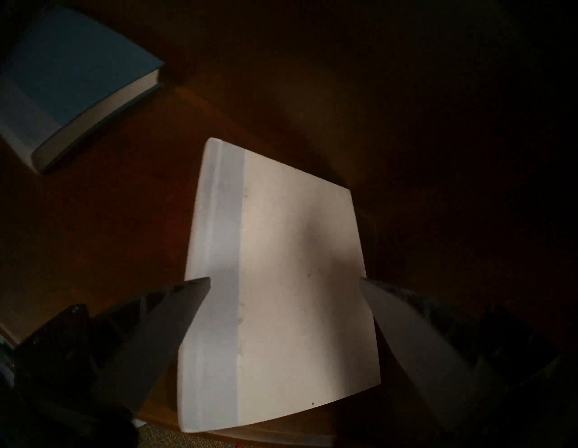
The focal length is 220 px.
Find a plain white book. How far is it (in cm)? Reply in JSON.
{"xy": [281, 250], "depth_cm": 20.4}
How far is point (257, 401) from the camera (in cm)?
14.1
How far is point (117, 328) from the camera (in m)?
0.056
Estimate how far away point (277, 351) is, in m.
0.165
